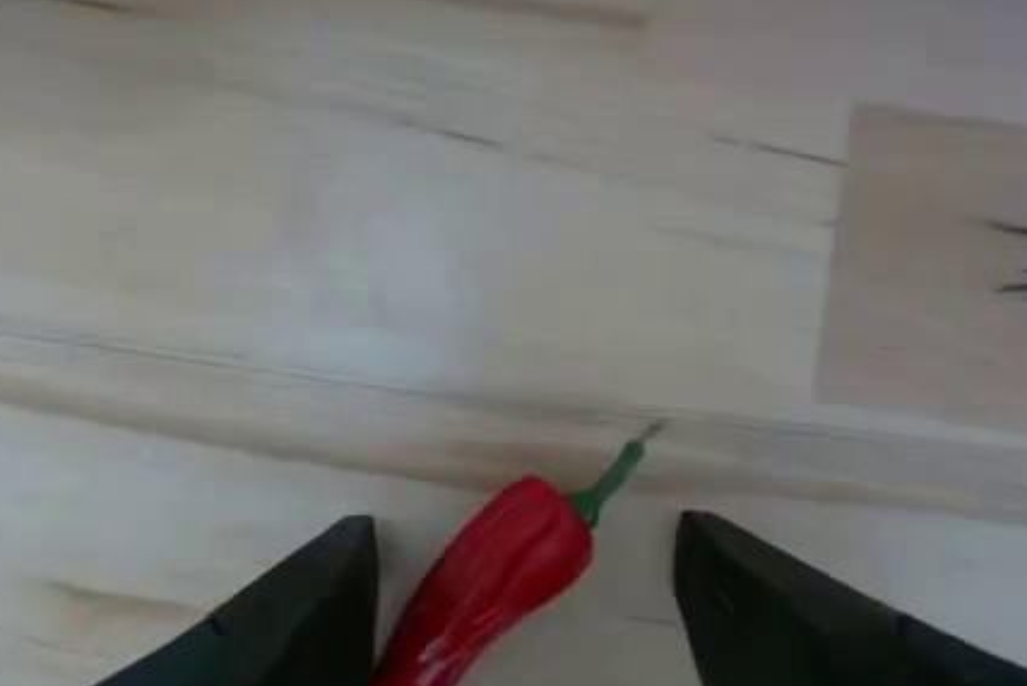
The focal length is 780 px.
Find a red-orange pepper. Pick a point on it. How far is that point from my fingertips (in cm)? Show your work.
Where the fingertips would meet: pixel (530, 552), depth ≈ 10.9 cm
Red-orange pepper: pixel (511, 562), depth ≈ 10.1 cm
Forward = object depth − fingertip depth = 10.1 − 10.9 = -0.8 cm
Right of the fingertips ≈ -0.3 cm
Down from the fingertips ≈ 0.0 cm
Distance = √(forward² + right² + down²) = √((-0.8)² + (-0.3)² + 0.0²) = 0.9 cm
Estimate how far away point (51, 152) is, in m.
0.120
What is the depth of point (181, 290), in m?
0.117
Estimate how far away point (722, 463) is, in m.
0.109
